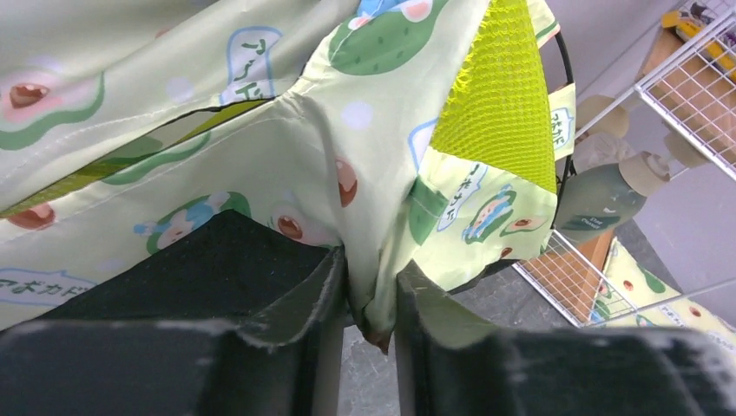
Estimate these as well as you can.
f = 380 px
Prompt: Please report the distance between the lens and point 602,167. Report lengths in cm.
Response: 42.3

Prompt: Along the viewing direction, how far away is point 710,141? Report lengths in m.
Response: 0.303

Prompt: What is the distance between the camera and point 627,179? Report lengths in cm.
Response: 40.2

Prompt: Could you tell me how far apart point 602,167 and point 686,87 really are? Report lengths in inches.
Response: 5.3

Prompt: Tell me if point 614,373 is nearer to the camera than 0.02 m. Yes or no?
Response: no

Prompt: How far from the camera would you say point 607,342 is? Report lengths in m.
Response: 0.033

